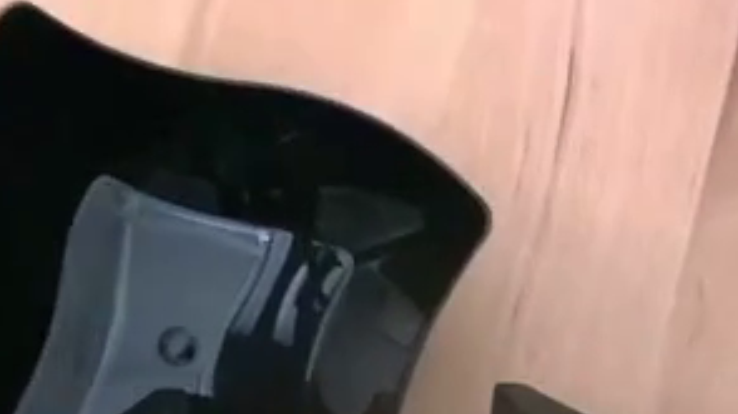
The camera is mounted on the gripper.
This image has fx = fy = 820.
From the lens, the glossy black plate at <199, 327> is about 14 cm away.
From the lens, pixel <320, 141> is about 12 cm away.
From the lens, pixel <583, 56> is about 15 cm away.
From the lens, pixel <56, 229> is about 14 cm away.
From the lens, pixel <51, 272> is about 14 cm away.
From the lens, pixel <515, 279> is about 15 cm away.
